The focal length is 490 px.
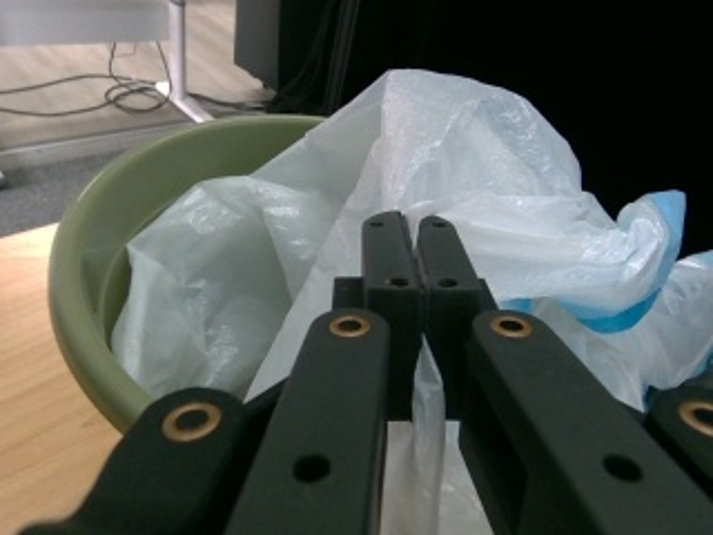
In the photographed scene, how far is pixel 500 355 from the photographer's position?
2.70 inches

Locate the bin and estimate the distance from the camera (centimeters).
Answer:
(85,235), 17.3 centimeters

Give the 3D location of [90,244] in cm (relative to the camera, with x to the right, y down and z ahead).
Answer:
(-9.5, -0.8, 17.5)

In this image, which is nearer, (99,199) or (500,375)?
(500,375)

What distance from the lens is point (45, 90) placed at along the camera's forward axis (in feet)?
6.180

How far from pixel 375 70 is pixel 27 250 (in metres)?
1.380

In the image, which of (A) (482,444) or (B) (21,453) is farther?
(B) (21,453)

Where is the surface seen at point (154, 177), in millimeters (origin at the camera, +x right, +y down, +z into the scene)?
(-90, -41, 220)

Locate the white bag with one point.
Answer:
(482, 143)

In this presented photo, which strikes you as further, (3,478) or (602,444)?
(3,478)

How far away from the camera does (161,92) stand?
2.049 meters

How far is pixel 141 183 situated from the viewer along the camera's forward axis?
213 mm

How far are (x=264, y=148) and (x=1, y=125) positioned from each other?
1836mm

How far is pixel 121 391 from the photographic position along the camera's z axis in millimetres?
123

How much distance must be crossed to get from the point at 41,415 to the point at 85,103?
6.249 ft

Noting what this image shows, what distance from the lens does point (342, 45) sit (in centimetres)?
151.7

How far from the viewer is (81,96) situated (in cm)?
190.2

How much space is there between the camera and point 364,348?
0.072m

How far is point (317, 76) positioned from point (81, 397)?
163.3 cm
